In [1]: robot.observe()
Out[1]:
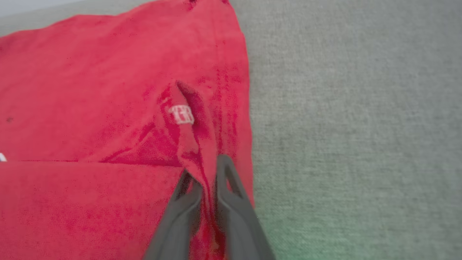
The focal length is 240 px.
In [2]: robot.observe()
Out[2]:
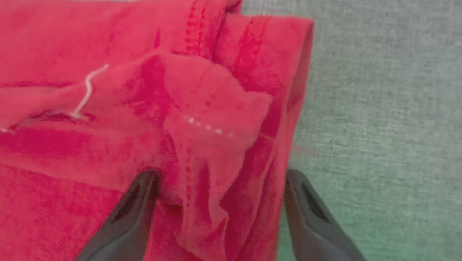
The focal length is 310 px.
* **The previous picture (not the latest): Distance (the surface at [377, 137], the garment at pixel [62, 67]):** 8.1in
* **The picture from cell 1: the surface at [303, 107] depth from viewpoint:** 5.7in
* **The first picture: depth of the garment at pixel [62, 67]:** 6.2in
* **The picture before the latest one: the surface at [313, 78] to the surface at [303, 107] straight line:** 1.0in
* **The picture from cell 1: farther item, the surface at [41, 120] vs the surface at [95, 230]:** the surface at [41, 120]
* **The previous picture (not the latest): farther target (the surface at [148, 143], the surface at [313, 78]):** the surface at [313, 78]
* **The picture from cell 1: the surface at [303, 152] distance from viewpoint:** 5.1in
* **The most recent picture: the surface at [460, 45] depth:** 4.2in
